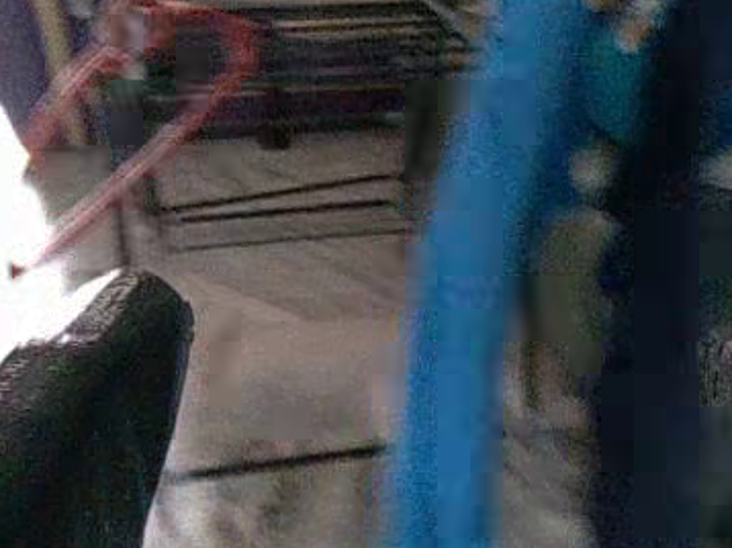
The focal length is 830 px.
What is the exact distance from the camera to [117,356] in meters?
0.08

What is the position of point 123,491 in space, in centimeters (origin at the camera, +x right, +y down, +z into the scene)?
(-2.4, 2.1, 8.1)

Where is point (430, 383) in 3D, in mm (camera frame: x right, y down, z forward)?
(40, 70, 521)

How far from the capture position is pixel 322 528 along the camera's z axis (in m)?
1.03

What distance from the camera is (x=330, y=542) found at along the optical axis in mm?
1013

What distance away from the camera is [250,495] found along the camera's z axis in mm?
1077

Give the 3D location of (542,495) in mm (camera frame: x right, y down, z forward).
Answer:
(234, 296, 1090)

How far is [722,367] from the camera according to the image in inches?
3.85

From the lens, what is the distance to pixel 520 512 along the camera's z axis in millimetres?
1065

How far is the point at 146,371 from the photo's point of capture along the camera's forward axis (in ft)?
0.28

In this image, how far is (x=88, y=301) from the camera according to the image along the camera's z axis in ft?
0.28

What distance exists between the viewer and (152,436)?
8.9 centimetres
